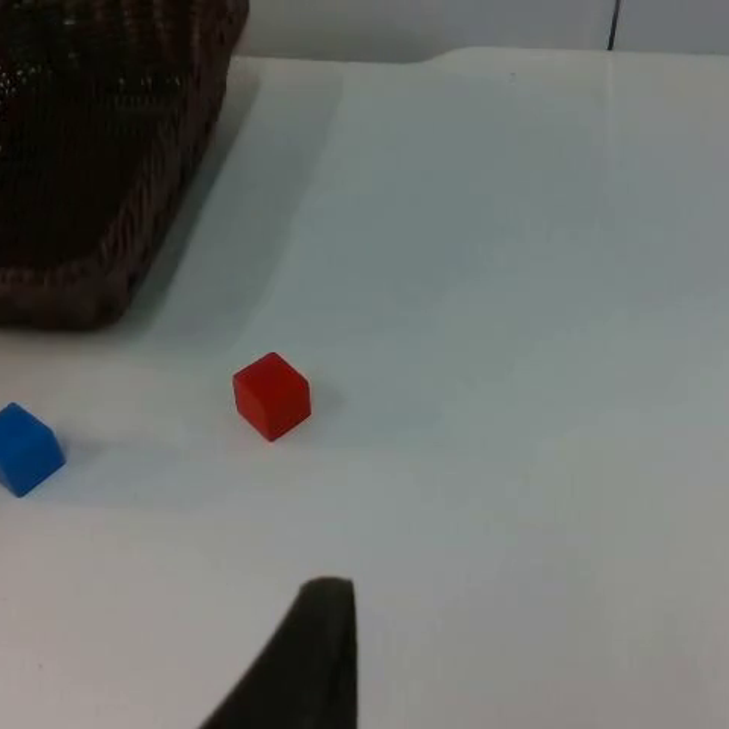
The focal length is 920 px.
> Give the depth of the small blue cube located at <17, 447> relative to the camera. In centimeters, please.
The depth is 45.8 cm.
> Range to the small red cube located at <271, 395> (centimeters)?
The small red cube located at <271, 395> sits about 47.6 cm away.
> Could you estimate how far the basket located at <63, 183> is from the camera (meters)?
Approximately 0.634 m.
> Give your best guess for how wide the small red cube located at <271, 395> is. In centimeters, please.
Just about 4.3 cm.
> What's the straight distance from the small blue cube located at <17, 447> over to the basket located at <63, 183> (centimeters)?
They're about 24.8 cm apart.
